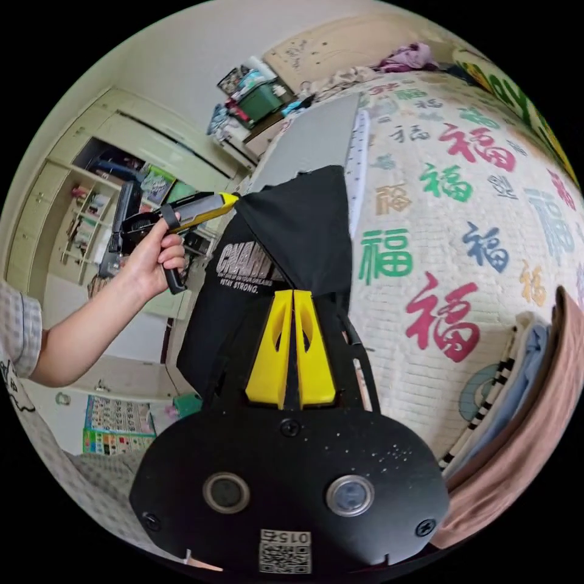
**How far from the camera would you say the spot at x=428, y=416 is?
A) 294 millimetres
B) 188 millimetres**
B

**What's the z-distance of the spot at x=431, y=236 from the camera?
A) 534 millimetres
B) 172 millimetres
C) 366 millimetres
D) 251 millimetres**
D

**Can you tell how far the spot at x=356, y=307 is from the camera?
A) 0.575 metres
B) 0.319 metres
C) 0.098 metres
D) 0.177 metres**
B

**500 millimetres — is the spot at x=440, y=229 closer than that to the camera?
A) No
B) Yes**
B

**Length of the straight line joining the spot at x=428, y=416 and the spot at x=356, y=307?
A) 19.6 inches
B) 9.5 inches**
B

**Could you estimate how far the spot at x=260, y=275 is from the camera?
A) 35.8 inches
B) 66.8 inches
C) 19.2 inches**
C

